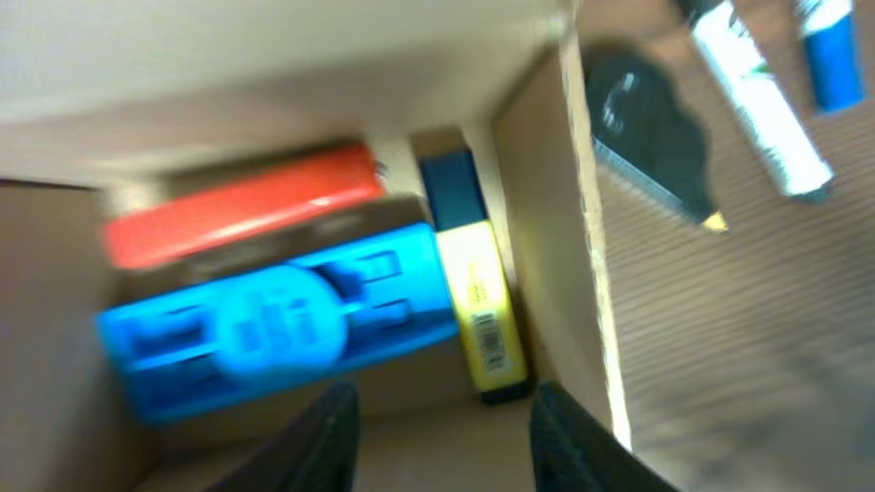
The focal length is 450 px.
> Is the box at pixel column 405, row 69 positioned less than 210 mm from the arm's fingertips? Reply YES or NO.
YES.
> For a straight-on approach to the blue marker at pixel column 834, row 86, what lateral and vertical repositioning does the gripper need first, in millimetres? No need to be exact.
Correction is 182 mm right and 49 mm up.
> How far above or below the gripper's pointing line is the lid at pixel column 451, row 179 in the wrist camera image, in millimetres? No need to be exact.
14 mm up.
